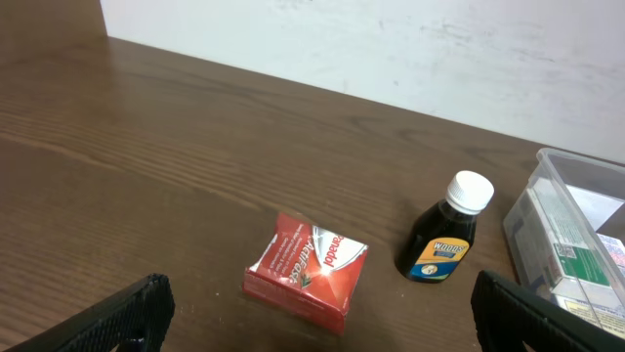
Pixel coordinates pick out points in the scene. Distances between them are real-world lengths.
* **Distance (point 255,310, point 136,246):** 5 in
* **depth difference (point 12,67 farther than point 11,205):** 8 in
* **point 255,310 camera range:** 10 in
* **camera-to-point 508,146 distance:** 22 in
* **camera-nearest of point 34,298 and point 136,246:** Point 34,298
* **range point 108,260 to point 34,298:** 2 in
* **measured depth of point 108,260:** 10 in
